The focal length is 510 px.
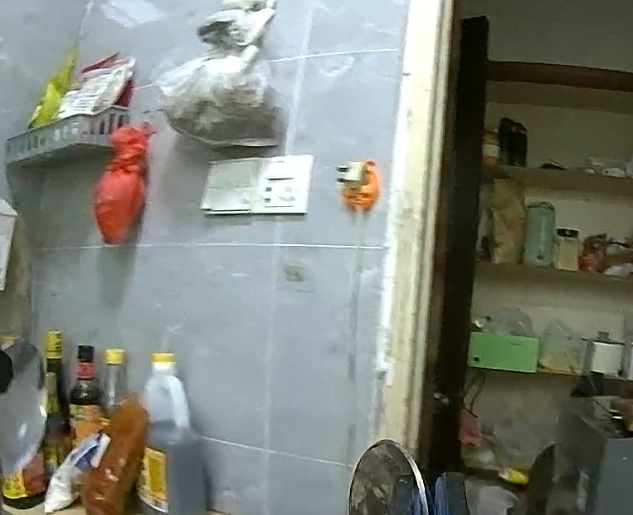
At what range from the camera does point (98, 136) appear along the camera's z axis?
32.09 inches

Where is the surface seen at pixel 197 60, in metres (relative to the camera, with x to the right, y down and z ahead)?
(-0.192, -0.310, 0.742)

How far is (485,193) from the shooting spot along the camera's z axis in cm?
187.7

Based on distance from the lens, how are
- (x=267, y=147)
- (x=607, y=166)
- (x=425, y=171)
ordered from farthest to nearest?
(x=607, y=166)
(x=267, y=147)
(x=425, y=171)

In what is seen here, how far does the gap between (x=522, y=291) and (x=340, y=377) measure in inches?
55.84

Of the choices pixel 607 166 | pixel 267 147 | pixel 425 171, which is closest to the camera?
pixel 425 171

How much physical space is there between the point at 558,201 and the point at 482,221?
1.115ft

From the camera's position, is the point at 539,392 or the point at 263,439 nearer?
the point at 263,439

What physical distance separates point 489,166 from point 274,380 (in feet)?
4.69

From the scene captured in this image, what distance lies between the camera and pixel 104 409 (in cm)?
79.9

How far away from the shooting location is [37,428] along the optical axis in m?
0.19

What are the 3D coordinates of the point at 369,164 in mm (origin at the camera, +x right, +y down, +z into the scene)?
(68, -126, 684)

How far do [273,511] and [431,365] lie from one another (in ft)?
1.09

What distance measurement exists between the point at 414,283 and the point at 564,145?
5.114 ft

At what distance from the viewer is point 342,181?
0.68m

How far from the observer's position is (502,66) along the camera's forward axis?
1878mm

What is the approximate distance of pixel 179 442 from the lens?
2.212ft

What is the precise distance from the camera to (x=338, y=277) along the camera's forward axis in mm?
700

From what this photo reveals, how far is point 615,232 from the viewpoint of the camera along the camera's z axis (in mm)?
1765

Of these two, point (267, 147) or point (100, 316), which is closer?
point (267, 147)

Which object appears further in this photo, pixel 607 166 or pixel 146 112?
pixel 607 166

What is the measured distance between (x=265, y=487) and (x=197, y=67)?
2.089ft

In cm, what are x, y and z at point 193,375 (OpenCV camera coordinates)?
(-19.7, 17.7, 77.2)
